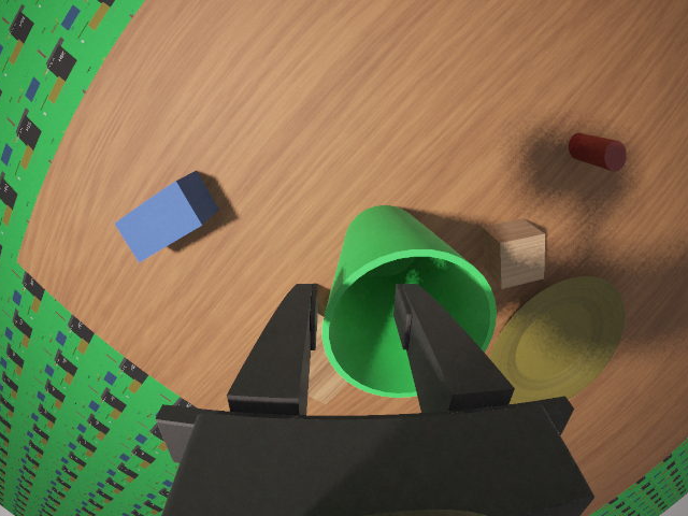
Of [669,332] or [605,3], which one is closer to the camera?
[605,3]

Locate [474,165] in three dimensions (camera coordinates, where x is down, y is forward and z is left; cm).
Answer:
(-6.3, 23.6, -8.9)

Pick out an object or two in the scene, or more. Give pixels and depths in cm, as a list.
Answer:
- plate (560, 339): 29.2 cm
- cup (371, 298): 23.7 cm
- block (514, 253): 22.6 cm
- cylinder (598, 151): 19.6 cm

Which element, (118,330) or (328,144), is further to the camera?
(118,330)

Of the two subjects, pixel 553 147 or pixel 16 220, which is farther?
pixel 16 220

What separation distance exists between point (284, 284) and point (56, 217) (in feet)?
0.667

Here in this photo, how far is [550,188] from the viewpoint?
0.797 feet

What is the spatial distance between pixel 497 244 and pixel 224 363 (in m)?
0.236

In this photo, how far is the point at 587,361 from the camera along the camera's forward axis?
299 millimetres

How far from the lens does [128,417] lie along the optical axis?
4.000 feet

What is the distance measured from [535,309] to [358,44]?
0.769 ft

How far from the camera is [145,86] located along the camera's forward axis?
20.9 centimetres

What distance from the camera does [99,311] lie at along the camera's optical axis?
27.7 cm

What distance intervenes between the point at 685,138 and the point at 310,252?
1.146 ft

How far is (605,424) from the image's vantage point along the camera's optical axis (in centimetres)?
35.7

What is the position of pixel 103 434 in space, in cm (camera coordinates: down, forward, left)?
(78.7, 127.7, 106.2)

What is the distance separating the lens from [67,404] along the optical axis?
1212mm

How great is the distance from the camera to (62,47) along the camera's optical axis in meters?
0.702
